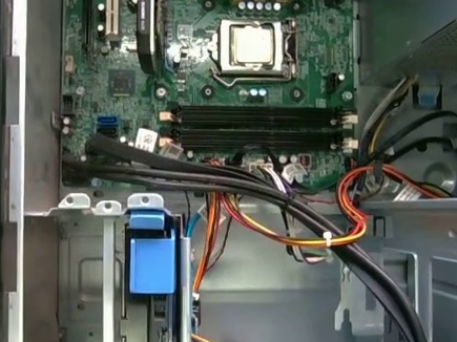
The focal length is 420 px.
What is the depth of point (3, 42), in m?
0.185
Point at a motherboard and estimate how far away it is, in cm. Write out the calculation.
Position in the image: (210, 51)
Opposite edges: (63, 66), (353, 66)
Span in pixels = 353 - 63 = 290 px
True span ~ 24.4 cm
Depth = focal length * true span / span in pixels = 420 * 24.4 / 290 = 35.3 cm
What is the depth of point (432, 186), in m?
0.354
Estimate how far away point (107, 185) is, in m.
0.342
